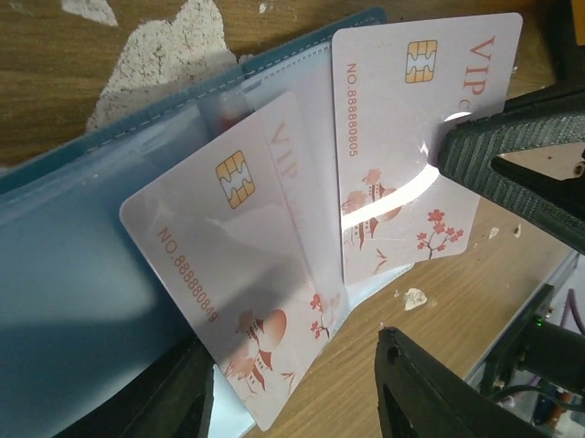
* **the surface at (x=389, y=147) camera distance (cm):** 11.3
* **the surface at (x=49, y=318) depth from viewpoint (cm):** 6.8
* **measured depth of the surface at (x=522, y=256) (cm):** 34.9
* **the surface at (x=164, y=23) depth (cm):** 7.5
